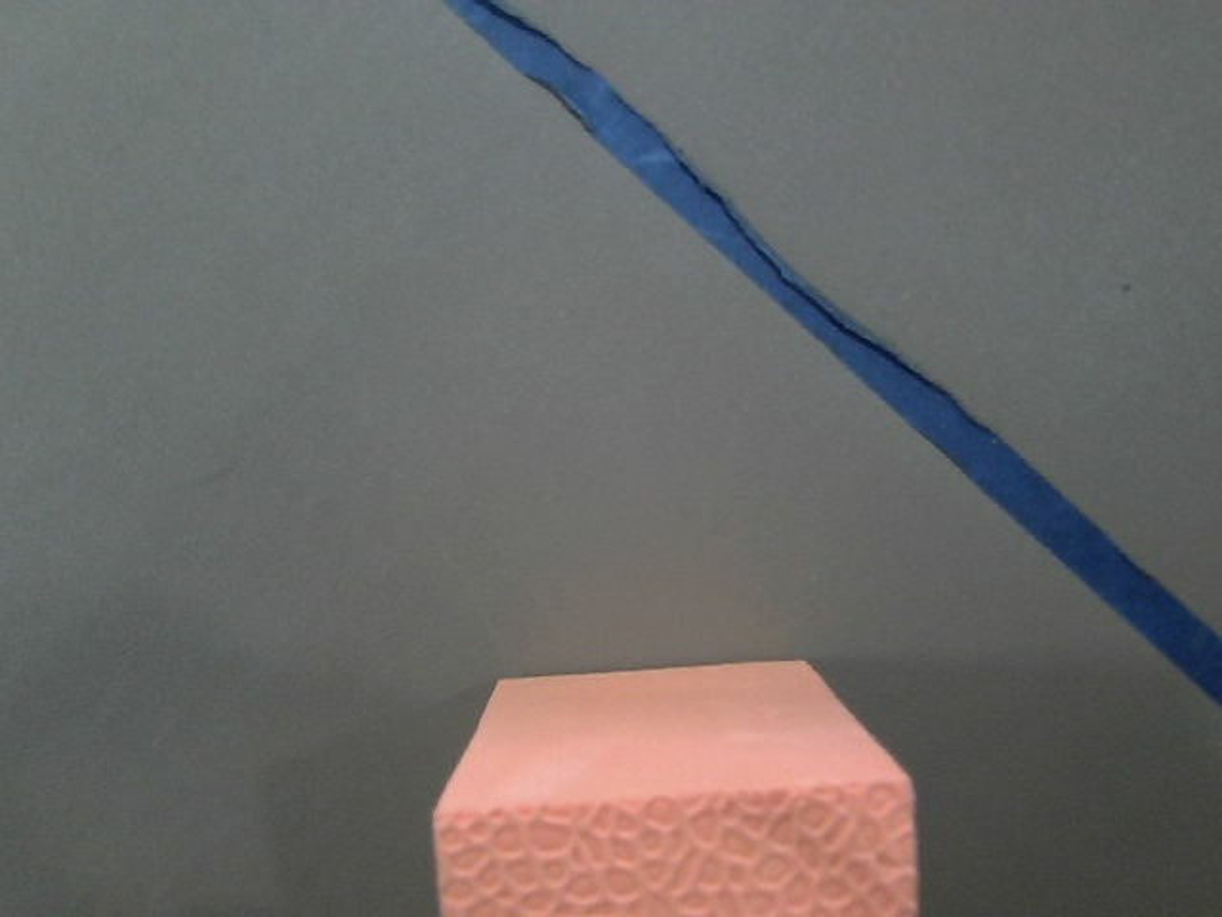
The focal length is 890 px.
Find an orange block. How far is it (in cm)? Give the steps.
Location: (694, 791)
Opposite edges: (445, 789), (911, 789)
Apparent size = 911 - 445 = 466 px
True size ≈ 6.1 cm
Depth = focal length * true size / apparent size = 890 * 6.1 / 466 = 11.7 cm
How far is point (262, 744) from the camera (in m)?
0.173
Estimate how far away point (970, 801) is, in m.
0.173
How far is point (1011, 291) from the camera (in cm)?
17.3
